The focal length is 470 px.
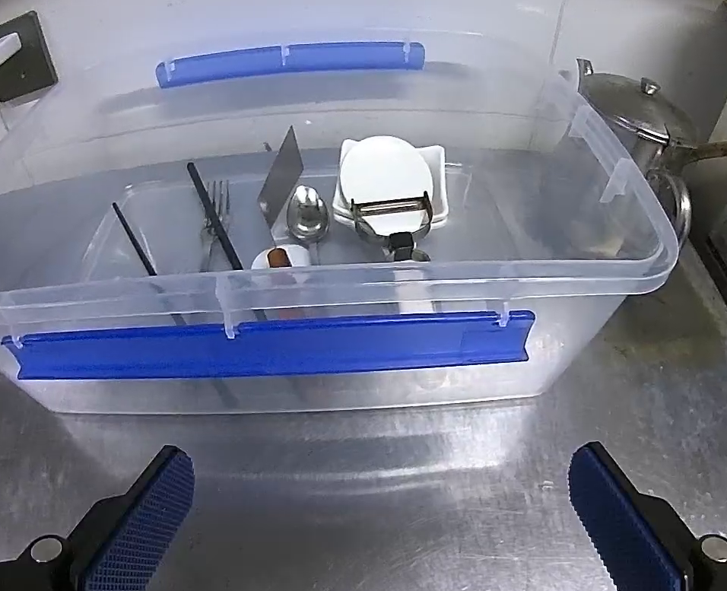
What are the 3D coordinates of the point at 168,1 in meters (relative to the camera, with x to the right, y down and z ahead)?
(-0.168, -0.253, 0.316)

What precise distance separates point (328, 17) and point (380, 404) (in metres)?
0.31

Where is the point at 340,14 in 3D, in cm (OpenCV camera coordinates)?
(-2.1, -23.5, 33.9)

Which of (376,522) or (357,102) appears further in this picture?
(357,102)

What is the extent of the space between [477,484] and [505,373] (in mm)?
57

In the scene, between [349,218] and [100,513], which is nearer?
[100,513]

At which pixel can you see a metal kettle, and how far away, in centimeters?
[636, 111], 23.6 centimeters

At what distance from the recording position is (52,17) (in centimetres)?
30.5

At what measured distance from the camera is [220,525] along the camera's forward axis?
0.648 ft

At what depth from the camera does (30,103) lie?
36.4cm

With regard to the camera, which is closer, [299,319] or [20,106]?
[299,319]

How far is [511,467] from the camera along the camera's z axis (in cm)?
21.5

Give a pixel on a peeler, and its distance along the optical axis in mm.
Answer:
[392,216], 284 mm

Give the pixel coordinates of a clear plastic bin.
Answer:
(300, 282)

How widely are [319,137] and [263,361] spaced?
11.52 inches

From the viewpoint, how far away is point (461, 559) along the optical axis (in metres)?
0.19

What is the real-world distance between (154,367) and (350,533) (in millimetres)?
116

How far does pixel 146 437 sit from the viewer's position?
0.734 ft

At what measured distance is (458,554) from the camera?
0.19 metres

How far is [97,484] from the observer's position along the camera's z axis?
202mm
